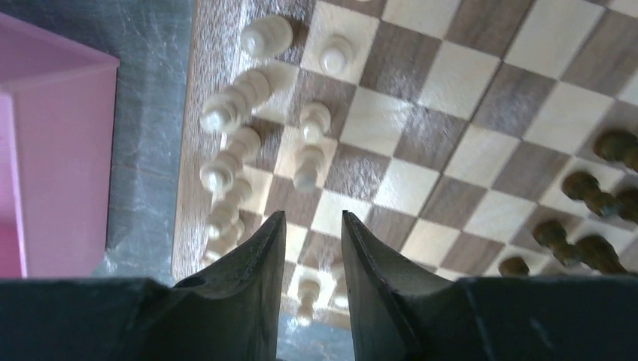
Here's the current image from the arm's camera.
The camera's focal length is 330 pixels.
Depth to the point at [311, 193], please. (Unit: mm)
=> 191
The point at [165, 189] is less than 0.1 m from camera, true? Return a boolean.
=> False
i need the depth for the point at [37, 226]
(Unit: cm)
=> 17.2
